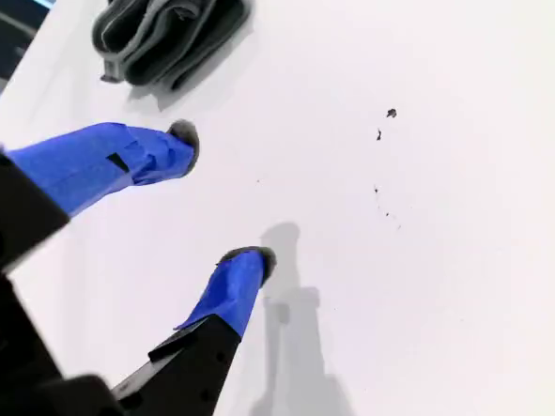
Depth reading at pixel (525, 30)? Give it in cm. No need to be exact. The z-distance from the camera to pixel (525, 30) is 14 centimetres.
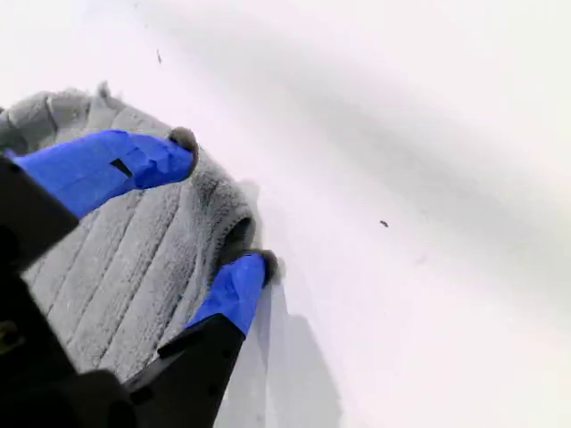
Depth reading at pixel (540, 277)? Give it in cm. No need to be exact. The z-distance from the camera to pixel (540, 277) is 12 centimetres.
